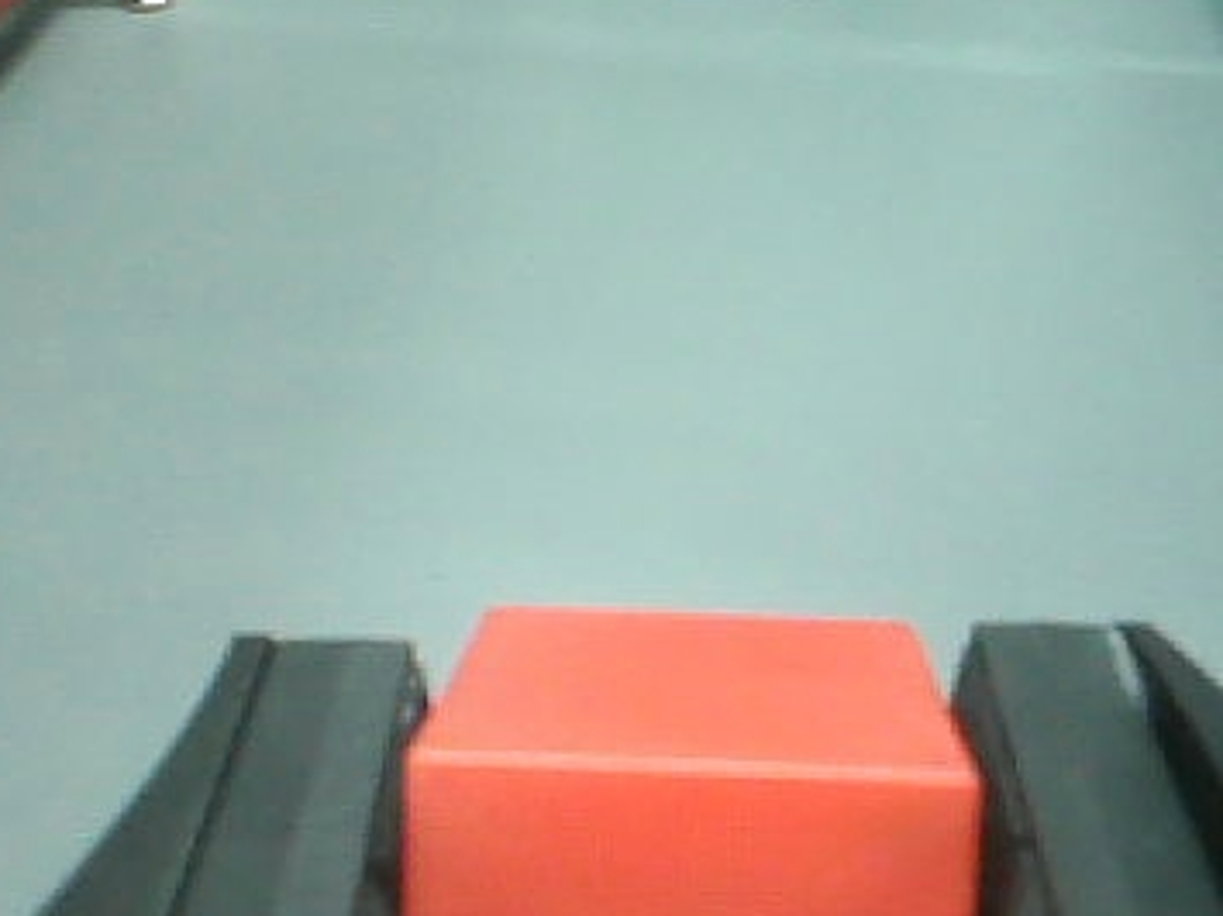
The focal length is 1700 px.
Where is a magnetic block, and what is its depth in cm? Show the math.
Location: (690, 828)
Edge pixels: (408, 885), (973, 893)
Apparent size = sqrt((973 - 408)**2 + (893 - 885)**2) = 565 px
Physical size ~ 3.3 cm
Depth = focal length * physical size / apparent size = 1700 * 3.3 / 565 = 9.9 cm
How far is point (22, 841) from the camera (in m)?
1.283
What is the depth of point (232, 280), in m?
1.883
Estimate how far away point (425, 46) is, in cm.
235.7
